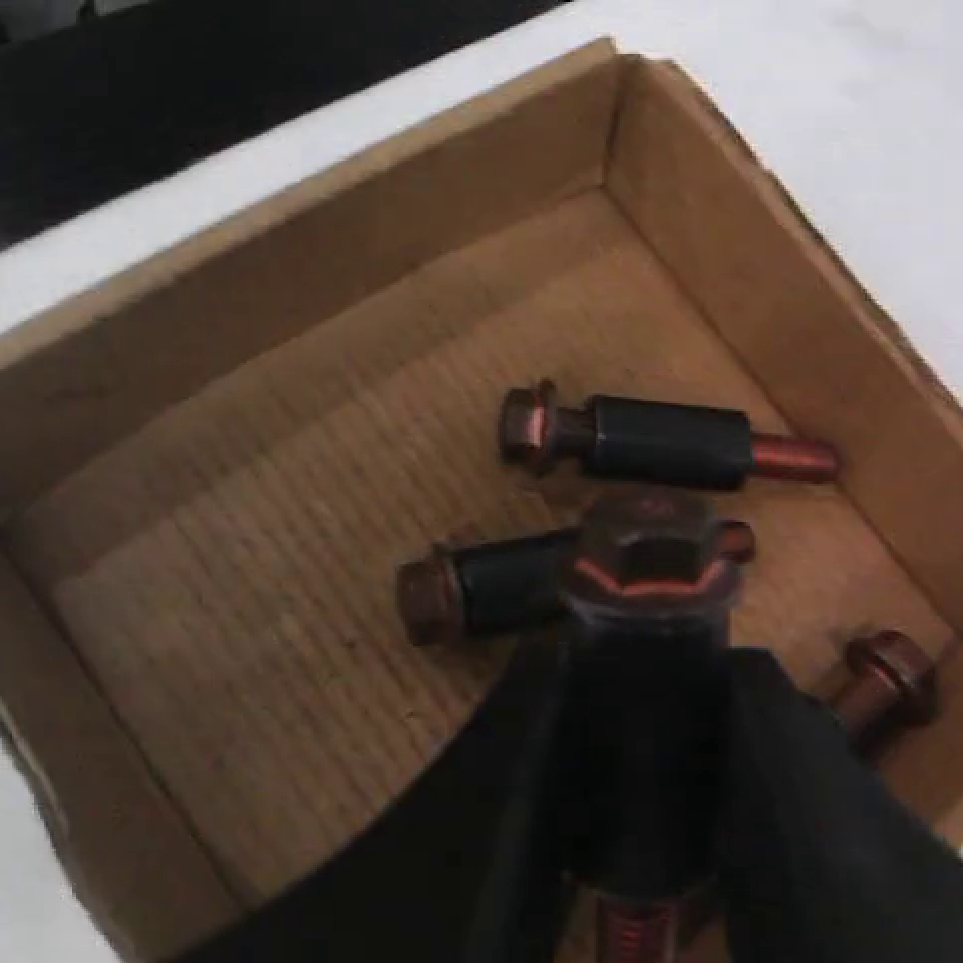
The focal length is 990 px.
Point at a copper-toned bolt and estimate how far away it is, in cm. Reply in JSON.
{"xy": [891, 687], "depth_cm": 20.1}
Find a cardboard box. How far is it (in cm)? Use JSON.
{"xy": [227, 436], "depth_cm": 19.9}
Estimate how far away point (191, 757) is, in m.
0.180
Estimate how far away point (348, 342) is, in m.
0.211
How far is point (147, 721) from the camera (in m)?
0.180
